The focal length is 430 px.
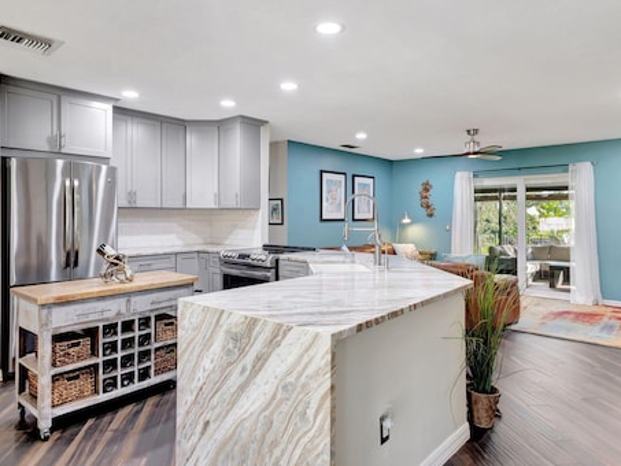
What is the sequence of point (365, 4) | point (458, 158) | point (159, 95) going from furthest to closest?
1. point (458, 158)
2. point (159, 95)
3. point (365, 4)

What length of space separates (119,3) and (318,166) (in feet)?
15.9

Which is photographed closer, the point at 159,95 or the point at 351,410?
the point at 351,410

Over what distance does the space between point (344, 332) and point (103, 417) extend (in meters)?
2.14

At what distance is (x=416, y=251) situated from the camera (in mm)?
7323

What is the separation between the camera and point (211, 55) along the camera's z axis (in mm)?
2887

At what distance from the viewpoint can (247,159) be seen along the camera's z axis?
4.89 metres

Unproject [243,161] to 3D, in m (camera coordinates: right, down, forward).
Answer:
(-0.75, -0.82, 4.85)

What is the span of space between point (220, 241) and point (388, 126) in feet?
8.42

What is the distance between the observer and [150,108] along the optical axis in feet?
14.5

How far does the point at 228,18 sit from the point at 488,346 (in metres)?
2.35

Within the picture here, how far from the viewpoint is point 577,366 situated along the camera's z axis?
12.2 feet

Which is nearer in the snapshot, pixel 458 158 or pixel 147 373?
pixel 147 373

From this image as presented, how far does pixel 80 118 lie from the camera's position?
3.84 m

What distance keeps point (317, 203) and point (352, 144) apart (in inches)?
42.5

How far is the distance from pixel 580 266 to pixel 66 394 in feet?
21.2

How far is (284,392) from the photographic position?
60.1 inches

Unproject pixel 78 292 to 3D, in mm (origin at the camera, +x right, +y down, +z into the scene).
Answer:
(-1358, 344, 2589)

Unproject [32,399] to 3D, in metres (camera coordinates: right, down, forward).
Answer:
(-1.65, 0.98, 2.65)

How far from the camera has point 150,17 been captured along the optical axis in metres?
2.31

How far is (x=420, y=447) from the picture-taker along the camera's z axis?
210 centimetres

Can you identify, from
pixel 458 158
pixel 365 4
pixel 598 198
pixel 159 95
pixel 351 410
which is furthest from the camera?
pixel 458 158
